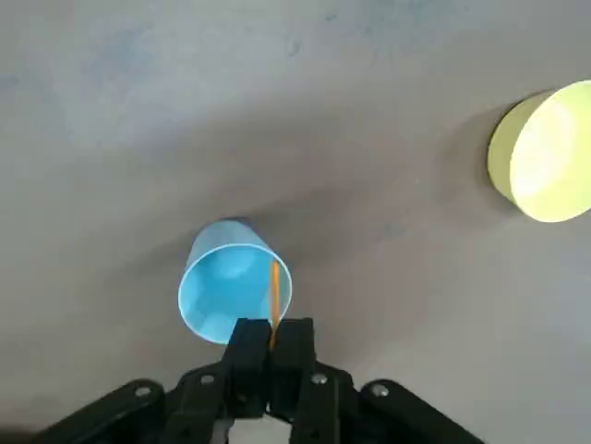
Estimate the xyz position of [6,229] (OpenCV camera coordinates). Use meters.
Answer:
(-0.227, 0.003, 0.274)

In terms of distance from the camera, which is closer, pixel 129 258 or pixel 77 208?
pixel 77 208

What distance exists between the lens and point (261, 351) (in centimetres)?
11.8

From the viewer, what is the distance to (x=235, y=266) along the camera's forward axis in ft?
1.038

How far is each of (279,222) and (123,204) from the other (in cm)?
12.8

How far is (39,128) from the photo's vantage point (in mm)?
256

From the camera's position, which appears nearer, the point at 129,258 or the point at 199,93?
the point at 199,93

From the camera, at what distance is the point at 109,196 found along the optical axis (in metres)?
0.281

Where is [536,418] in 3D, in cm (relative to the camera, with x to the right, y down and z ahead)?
(32.6, 26.4, 48.5)

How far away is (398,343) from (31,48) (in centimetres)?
41.1

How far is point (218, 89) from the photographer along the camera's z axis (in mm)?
271

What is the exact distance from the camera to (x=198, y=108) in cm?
27.3

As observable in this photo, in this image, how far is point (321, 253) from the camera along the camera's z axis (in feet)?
1.101

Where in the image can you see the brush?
(274, 290)

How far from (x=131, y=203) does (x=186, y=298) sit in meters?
0.091

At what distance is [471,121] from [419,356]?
0.257 m

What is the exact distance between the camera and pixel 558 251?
0.392 metres

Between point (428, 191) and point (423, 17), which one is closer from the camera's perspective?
point (423, 17)
